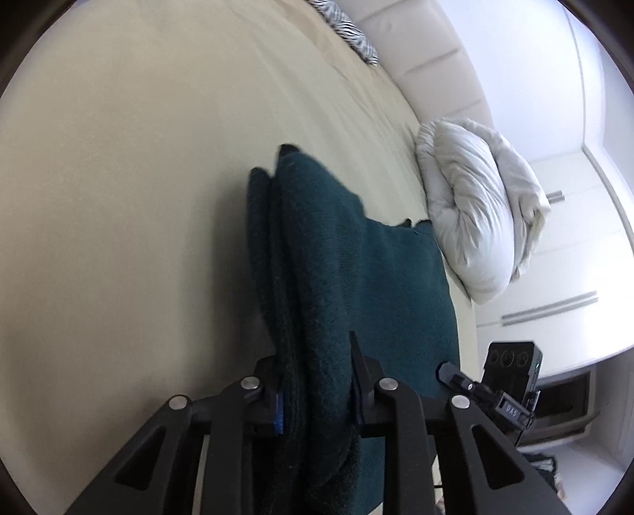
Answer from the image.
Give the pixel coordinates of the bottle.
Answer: This image doesn't seem to have a bottle in it.
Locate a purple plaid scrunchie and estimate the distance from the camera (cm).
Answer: This image doesn't seem to have a purple plaid scrunchie in it.
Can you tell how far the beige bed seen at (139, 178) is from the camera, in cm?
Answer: About 9.0 cm from the camera.
